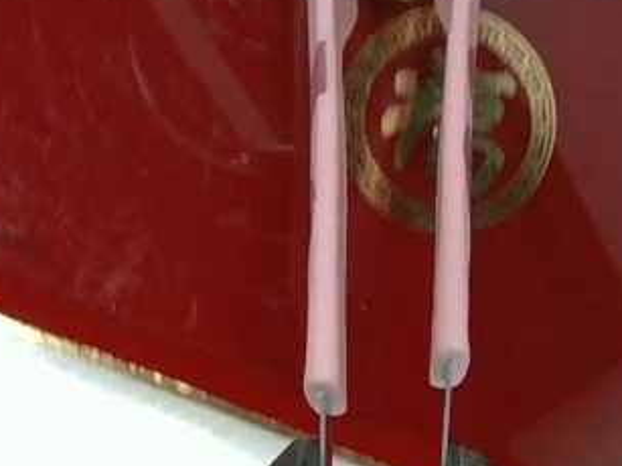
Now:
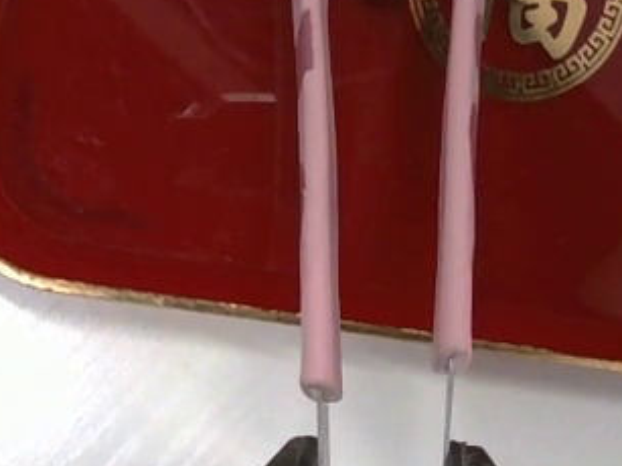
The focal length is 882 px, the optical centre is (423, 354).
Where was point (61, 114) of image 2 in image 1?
out of view
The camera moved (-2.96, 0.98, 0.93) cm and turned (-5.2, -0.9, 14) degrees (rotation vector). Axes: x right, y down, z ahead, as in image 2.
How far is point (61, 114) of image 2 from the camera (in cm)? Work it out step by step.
Same point in image 1: out of view, so can't triangulate
Estimated depth ≈ 19.2 cm
